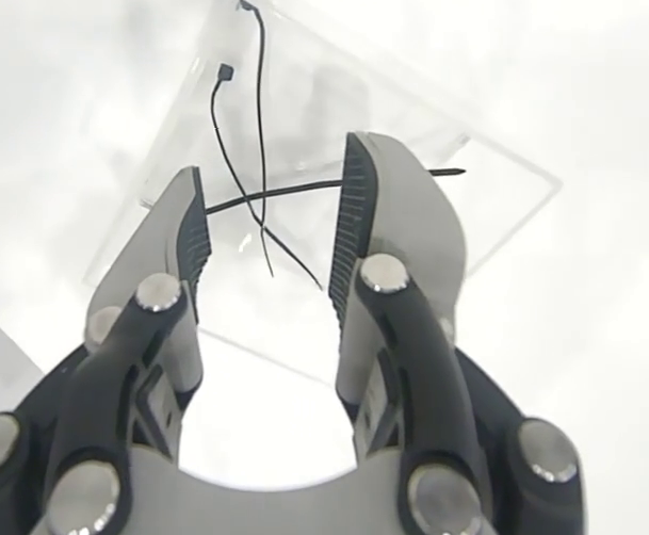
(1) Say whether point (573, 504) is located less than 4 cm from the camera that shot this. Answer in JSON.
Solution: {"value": false}
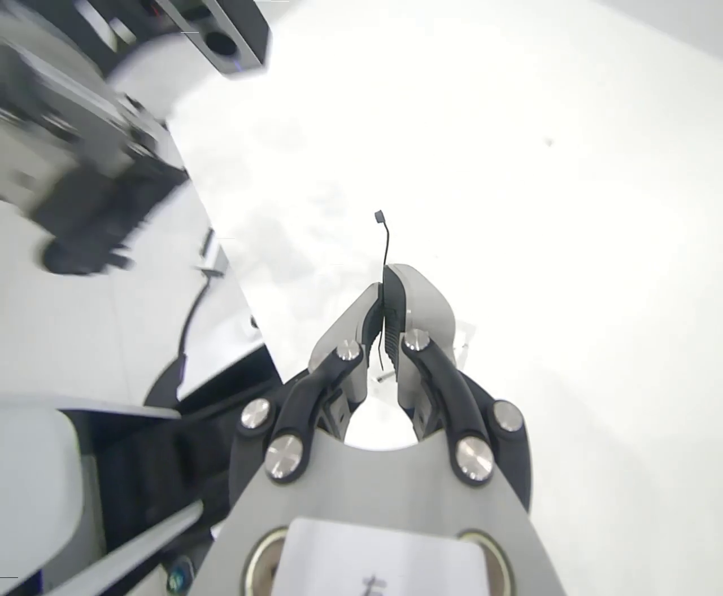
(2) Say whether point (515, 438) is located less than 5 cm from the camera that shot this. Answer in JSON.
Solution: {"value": false}
